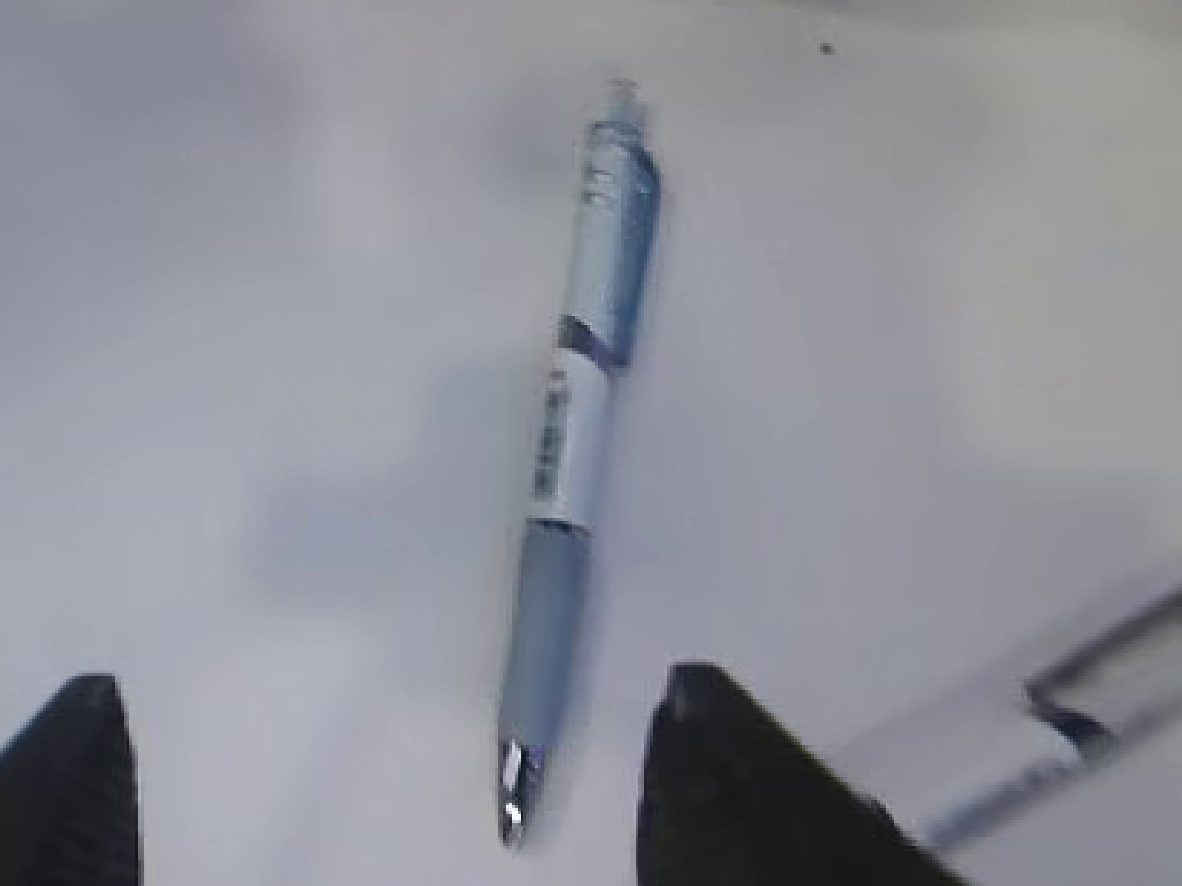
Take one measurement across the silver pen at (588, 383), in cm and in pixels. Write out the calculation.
Actual size: about 15.6 cm
Edge pixels: (515, 845), (635, 89)
Apparent size = sqrt((635 - 515)^2 + (845 - 89)^2) = 765 px
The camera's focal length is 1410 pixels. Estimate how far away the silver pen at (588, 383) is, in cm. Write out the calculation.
Distance = focal length * actual size / apparent size = 1410 * 15.6 / 765 = 28.8 cm
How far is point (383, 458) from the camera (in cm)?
27.9
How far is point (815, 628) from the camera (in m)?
0.260
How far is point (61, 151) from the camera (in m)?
0.311
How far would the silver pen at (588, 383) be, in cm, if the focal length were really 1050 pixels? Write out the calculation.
Distance = focal length * actual size / apparent size = 1050 * 15.6 / 765 = 21.4 cm
